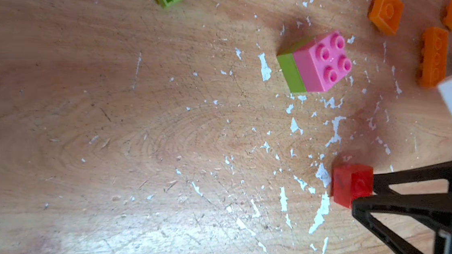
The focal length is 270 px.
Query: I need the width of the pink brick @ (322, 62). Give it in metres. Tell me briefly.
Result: I'd estimate 0.036 m.
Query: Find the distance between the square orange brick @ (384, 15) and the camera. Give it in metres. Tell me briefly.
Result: Depth: 0.265 m.
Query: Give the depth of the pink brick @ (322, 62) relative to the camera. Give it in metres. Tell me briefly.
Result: The pink brick @ (322, 62) sits about 0.191 m away.
